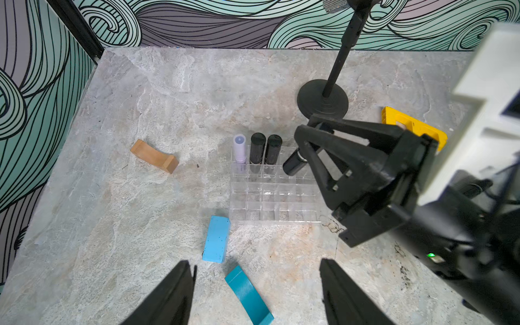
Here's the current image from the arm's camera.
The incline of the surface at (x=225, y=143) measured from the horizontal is 0°.
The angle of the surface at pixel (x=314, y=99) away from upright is 77°.
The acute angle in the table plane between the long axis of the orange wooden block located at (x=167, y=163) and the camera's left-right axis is 24°.
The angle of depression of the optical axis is 63°.
